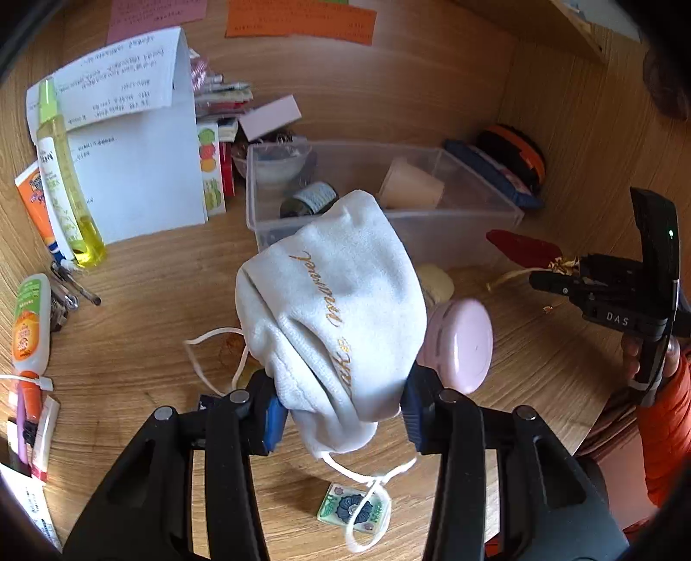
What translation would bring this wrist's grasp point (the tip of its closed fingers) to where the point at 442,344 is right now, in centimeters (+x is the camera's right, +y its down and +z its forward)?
(5.2, 0.0, 0.2)

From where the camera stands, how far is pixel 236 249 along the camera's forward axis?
0.789 feet

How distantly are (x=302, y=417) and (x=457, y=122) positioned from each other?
1.769 ft

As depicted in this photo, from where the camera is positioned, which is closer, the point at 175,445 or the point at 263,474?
the point at 175,445

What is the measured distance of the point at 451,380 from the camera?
0.128m

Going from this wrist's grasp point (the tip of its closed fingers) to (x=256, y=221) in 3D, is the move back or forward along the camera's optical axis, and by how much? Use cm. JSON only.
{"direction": "forward", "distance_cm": 2.5}

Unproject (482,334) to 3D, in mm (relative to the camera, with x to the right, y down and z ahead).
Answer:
(86, 34, 148)

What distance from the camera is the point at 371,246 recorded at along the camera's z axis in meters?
0.101

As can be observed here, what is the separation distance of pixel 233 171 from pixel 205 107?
0.322ft

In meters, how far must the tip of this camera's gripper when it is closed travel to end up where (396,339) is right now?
0.047

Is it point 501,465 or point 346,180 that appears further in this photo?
point 346,180

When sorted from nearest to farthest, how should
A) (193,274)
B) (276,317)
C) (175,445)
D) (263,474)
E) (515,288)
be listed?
(175,445), (276,317), (263,474), (193,274), (515,288)

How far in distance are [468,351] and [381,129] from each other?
1.276 ft

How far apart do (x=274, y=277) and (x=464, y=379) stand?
0.376 feet

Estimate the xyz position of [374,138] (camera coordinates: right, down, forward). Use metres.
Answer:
(0.049, -0.238, 0.400)

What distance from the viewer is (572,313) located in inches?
9.47

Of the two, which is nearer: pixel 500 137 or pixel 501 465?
pixel 501 465

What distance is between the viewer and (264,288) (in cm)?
9.0

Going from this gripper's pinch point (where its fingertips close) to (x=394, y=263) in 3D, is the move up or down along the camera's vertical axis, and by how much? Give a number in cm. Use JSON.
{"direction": "up", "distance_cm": 4.1}

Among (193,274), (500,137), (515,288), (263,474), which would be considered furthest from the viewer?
(500,137)

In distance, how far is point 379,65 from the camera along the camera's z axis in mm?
305

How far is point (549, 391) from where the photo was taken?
0.168 m

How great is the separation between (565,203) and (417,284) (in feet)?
1.514

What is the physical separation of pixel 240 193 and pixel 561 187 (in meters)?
0.527

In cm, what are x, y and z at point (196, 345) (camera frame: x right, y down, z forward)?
(-10.8, 4.7, 16.7)

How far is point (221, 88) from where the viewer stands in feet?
0.699

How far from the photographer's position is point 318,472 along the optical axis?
0.402ft
